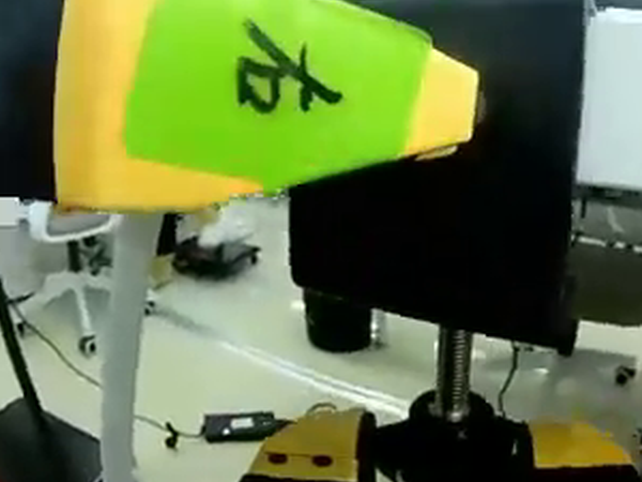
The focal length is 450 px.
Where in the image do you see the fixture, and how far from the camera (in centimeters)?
[456,176], 6.0 centimeters

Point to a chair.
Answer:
(617, 270)

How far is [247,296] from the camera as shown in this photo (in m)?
1.912

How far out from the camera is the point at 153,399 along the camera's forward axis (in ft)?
3.829

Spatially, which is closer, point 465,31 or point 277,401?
point 465,31

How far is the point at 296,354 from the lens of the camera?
145.9 cm

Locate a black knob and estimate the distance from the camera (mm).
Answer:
(456, 465), 93 mm

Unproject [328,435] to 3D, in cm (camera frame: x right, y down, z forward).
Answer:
(-0.1, 4.4, 9.7)

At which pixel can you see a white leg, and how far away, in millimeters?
(129, 326), 628 millimeters

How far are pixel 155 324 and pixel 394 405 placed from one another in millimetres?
947

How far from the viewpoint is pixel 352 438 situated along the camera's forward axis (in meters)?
0.095

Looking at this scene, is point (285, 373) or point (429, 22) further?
point (285, 373)

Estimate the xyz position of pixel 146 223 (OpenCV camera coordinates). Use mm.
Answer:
(-253, -19, 616)

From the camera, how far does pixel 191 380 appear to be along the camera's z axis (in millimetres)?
1281

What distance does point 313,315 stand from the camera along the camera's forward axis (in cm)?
149.6

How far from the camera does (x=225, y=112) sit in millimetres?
46

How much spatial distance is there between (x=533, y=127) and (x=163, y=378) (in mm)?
1399

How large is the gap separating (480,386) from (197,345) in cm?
92.2

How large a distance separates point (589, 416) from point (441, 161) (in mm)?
1219

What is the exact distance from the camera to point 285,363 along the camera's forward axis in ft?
4.622

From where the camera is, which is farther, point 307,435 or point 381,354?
point 381,354
